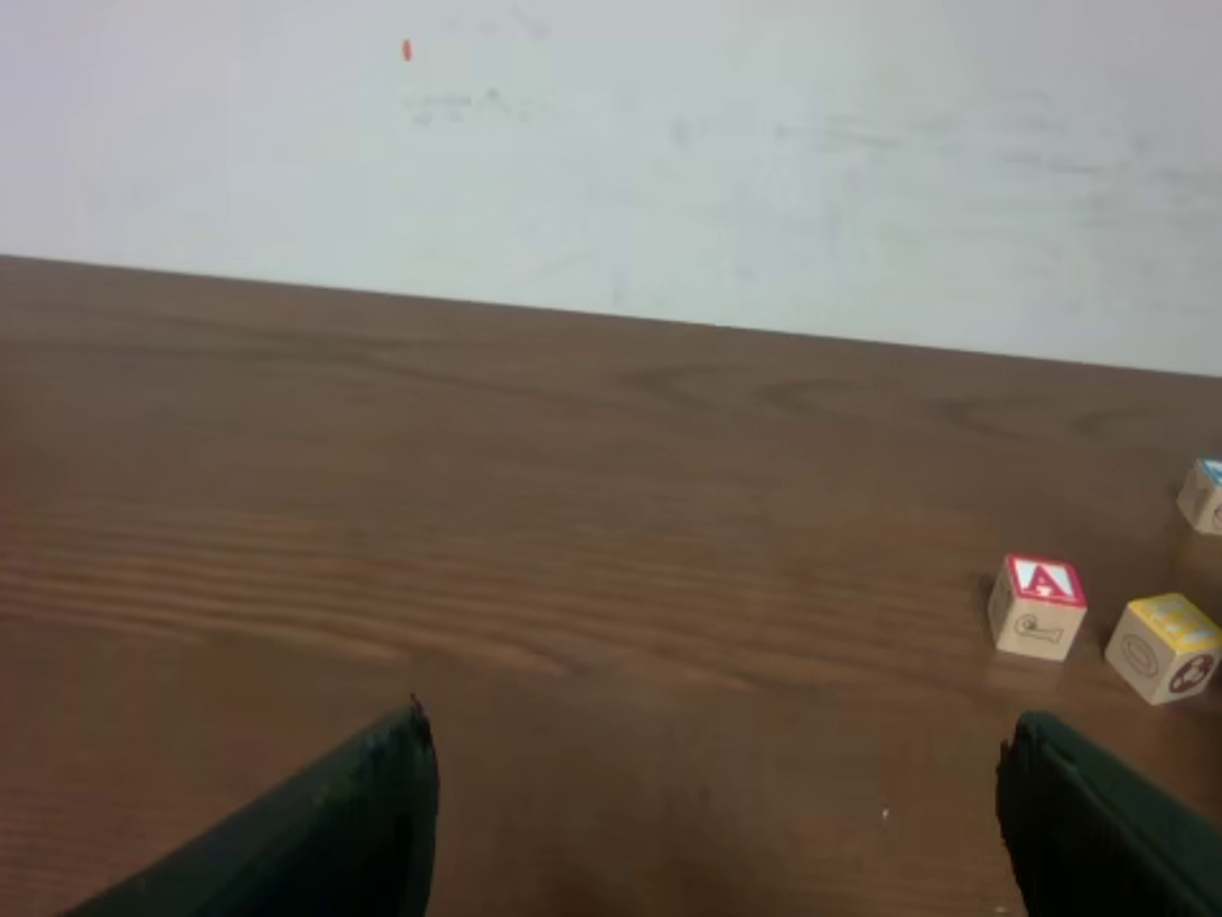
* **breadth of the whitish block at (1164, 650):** 4.0 centimeters
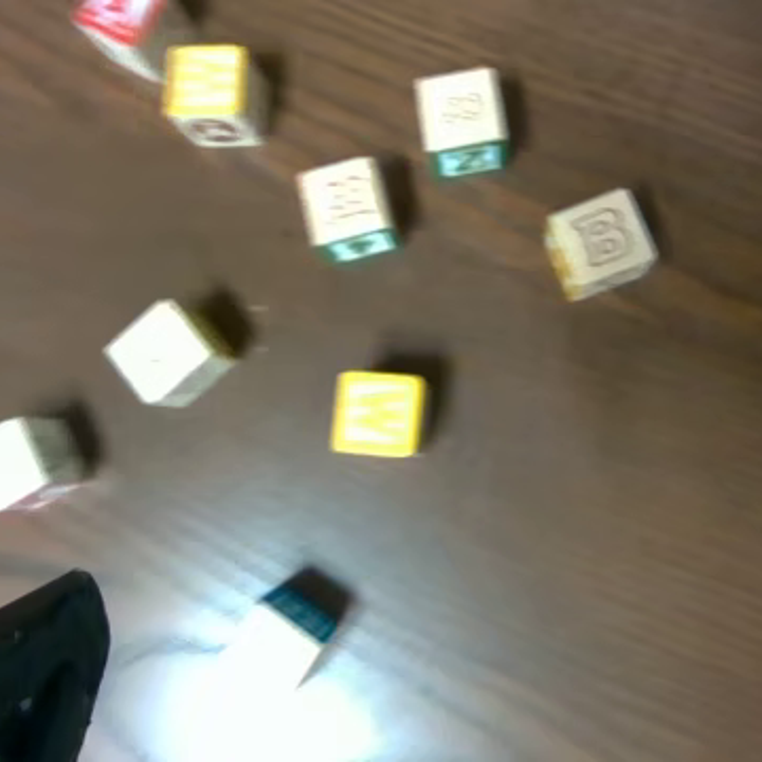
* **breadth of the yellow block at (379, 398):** 3.3 centimeters
